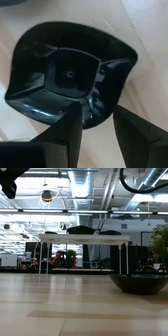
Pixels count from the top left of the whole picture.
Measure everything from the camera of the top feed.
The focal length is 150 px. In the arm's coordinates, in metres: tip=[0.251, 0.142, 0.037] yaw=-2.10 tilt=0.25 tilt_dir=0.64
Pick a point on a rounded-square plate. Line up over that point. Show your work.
Rounded-square plate: pixel (67, 74)
Where the gripper would land: (100, 104)
Error right in the picture ≈ -0.026 m
Error up in the picture ≈ 0.024 m
Picture right, in the arm's axes = (cos(yaw), sin(yaw)) = (cos(-2.10), sin(-2.10)) = (-0.505, -0.863)
Picture up, in the arm's axes = (-sin(yaw), cos(yaw)) = (0.863, -0.505)
Move = error right · picture right + error up · picture up = -0.026 · (-0.505, -0.863) + 0.024 · (0.863, -0.505) = (0.034, 0.010) m
Target = tip + move = (0.251, 0.142) + (0.034, 0.010) = (0.285, 0.152) m
Distance to move = √(0.034² + 0.010²) = 0.035 m
Lined up to begin with (within 0.02 m)? 0.035 ≥ 0.02, so no
